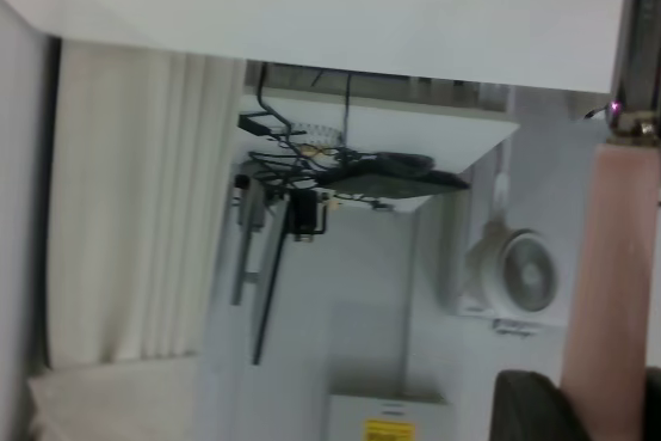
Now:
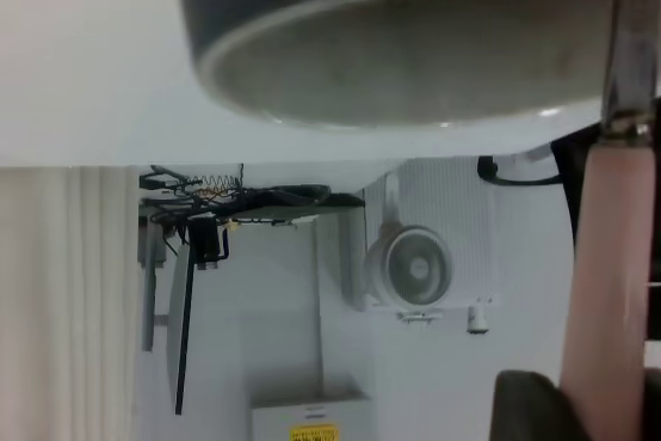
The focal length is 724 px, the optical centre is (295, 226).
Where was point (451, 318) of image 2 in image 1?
[548, 336]
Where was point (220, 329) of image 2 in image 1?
[308, 311]
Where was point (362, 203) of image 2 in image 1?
[466, 188]
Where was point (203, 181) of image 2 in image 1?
[307, 131]
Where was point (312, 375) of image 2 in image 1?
[394, 373]
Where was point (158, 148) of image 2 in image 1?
[262, 26]
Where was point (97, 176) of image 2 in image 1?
[202, 67]
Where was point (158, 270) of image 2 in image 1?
[254, 234]
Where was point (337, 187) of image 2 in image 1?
[441, 163]
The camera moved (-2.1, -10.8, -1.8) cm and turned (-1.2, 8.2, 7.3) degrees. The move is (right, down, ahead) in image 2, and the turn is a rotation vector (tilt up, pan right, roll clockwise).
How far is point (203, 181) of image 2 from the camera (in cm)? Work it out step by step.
In image 1: (307, 131)
Lens distortion: small
Without the rotation = (307, 131) rotated by (1.2, -8.2, -7.3) degrees = (190, 120)
Parallax in y = 120 - 181 = -61 px
Pixels from centre = 120 - 226 = -106 px
Depth = (focal length · move down - pixels from centre · move ahead) / parallax = (724 · (-10.8) - (-106) · (-1.8)) / (-61) = (-7819.2 - 190.8) / (-61) = -8010 / (-61) = 131.3 cm
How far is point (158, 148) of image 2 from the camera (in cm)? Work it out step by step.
In image 1: (262, 26)
Lens distortion: small
Without the rotation = (262, 26) rotated by (1.2, -8.2, -7.3) degrees = (129, 18)
Parallax in y = 18 - 148 = -130 px
Pixels from centre = 18 - 226 = -208 px
Depth = (focal length · move down - pixels from centre · move ahead) / parallax = (724 · (-10.8) - (-208) · (-1.8)) / (-130) = (-7819.2 - 374.4) / (-130) = -8193.6 / (-130) = 63.0 cm
